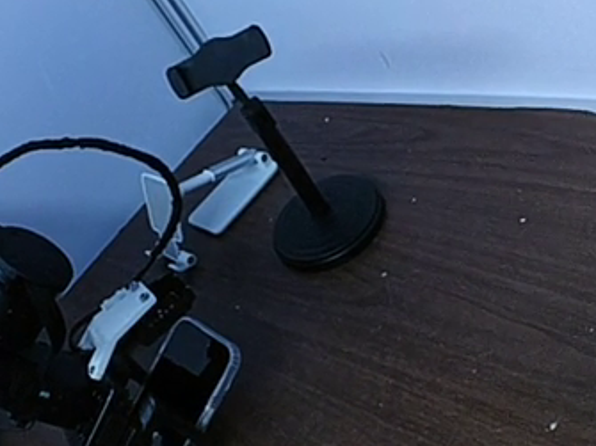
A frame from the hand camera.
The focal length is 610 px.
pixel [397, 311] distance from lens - 18 in.
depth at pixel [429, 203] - 21 in.
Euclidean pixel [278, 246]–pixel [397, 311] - 6 in.
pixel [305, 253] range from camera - 21 in.
